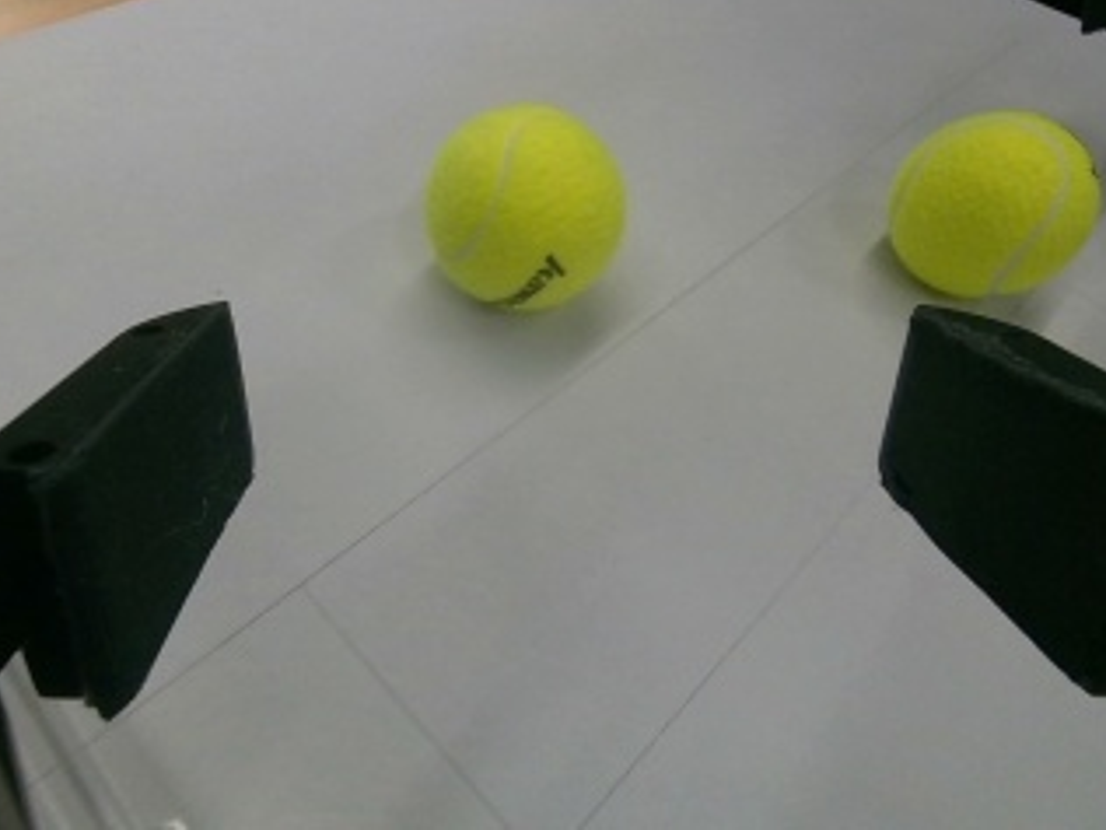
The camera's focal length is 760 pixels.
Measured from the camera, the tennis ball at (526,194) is 22.3 cm away.
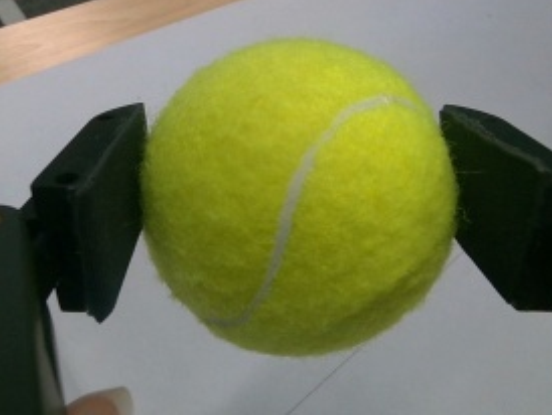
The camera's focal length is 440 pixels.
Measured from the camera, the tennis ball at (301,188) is 7.7 cm away.
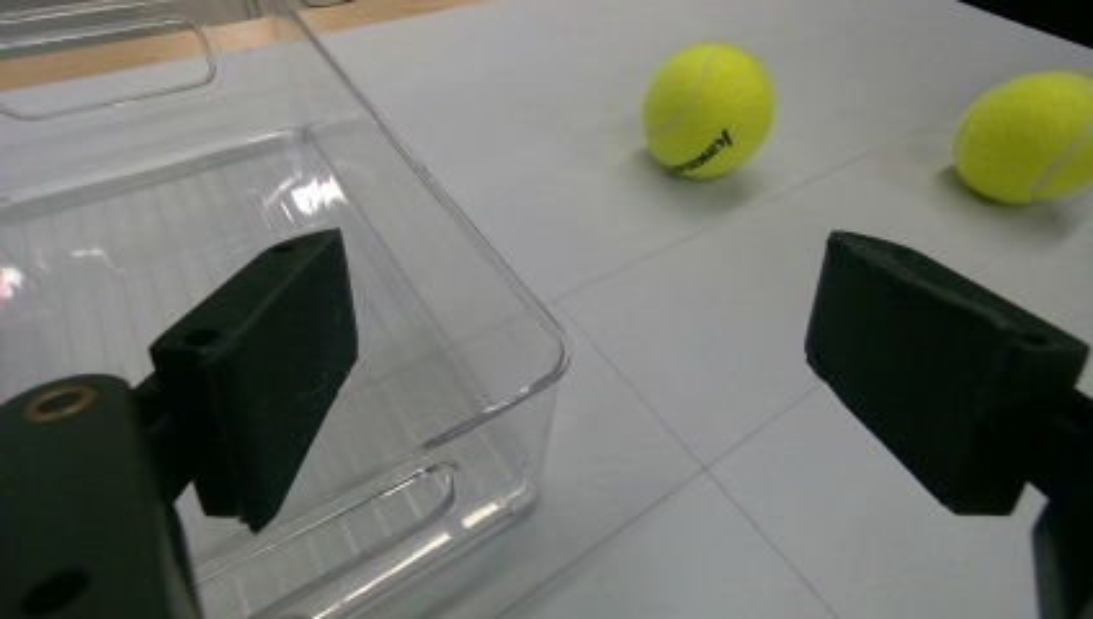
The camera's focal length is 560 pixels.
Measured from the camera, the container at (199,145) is 30.1 cm away.
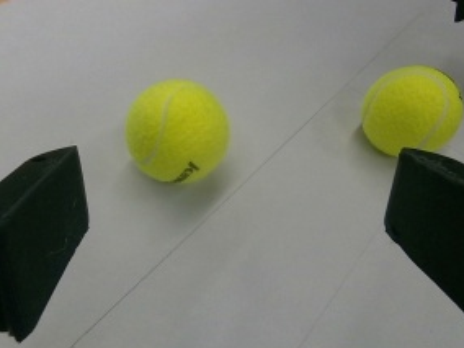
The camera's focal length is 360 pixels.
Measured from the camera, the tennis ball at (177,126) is 20.0 cm away.
